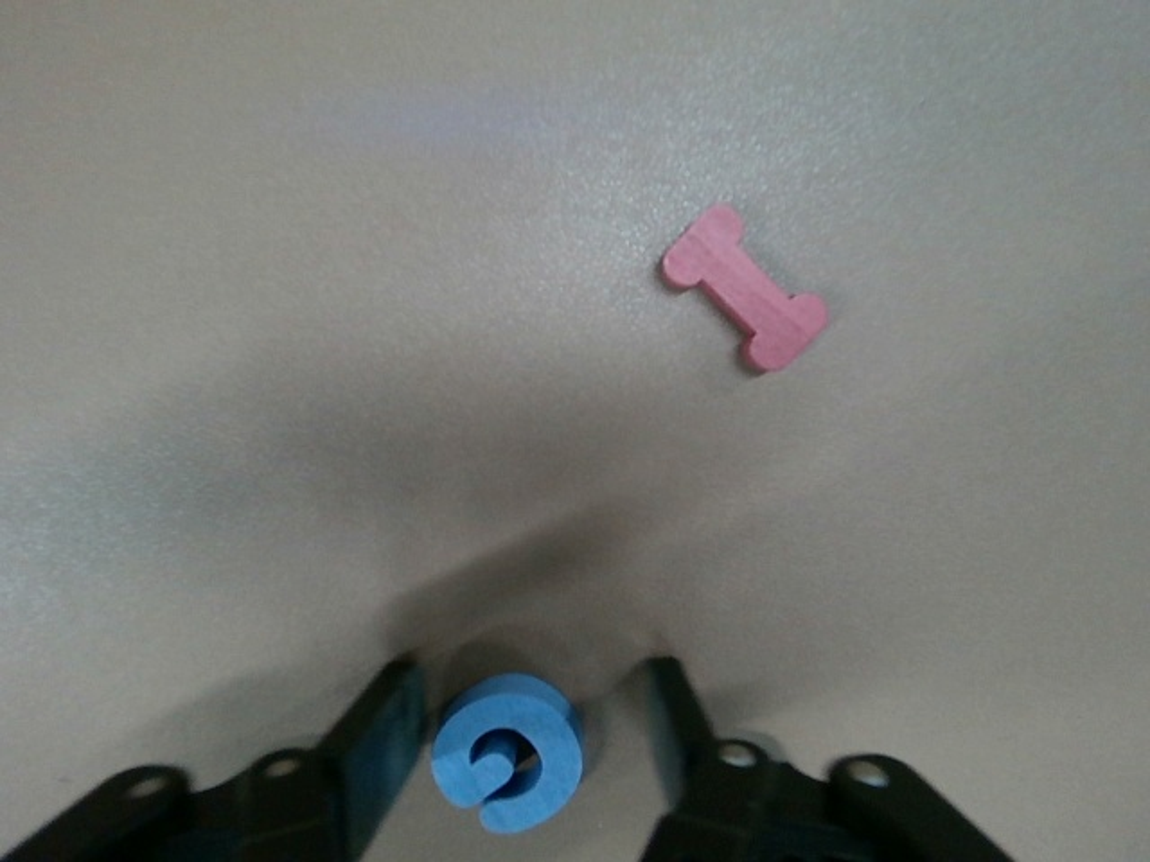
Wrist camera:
Which way, right or left in the image, would the pink bar-shaped letter located at 744,311 be shoved if the round blue letter located at 507,749 were pushed straight into it?
1) right
2) left
Answer: 1
In a left-right mirrored copy of the photo, which side of the round blue letter located at 507,749 is the pink bar-shaped letter located at 744,311 on, right or left?
1) right
2) left
Answer: 2
